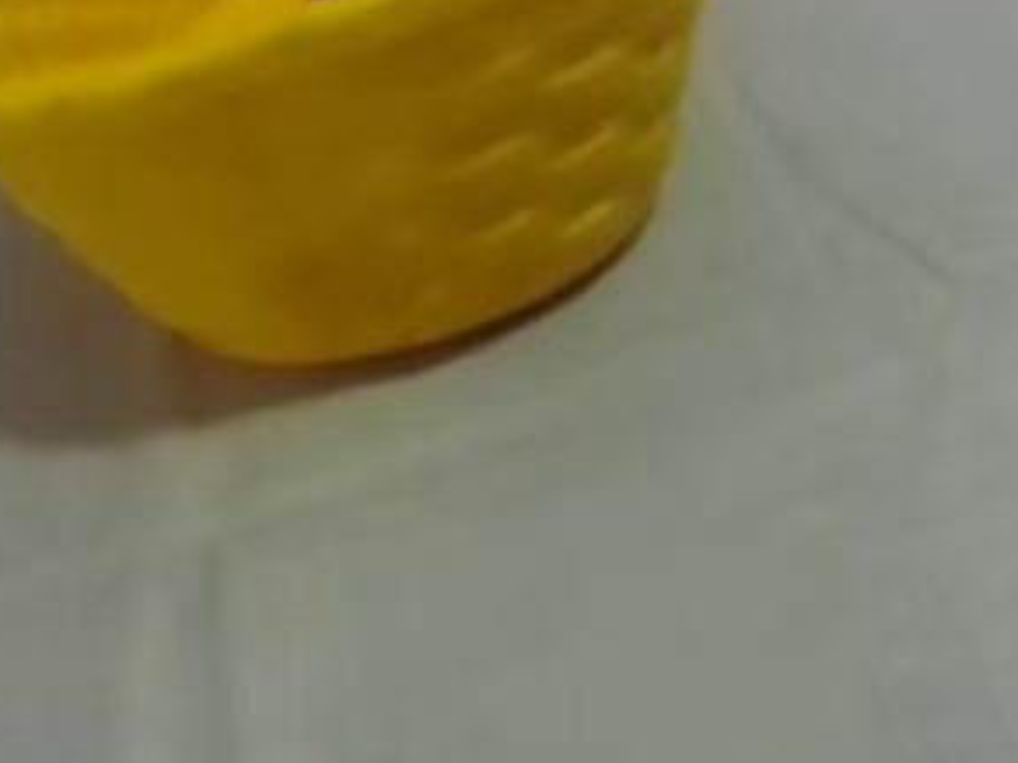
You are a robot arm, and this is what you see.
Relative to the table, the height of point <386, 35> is 10.5 centimeters.
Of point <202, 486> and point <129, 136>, point <129, 136> is higher.
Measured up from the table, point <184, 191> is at 8.0 centimeters.
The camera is 25.1 centimeters above the table.
